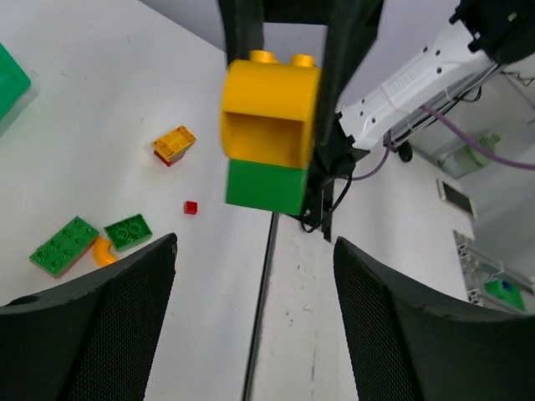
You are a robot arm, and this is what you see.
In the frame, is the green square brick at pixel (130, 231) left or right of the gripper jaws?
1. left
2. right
1
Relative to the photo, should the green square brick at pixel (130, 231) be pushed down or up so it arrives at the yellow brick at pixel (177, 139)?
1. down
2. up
2
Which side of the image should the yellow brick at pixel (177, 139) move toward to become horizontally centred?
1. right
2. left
1
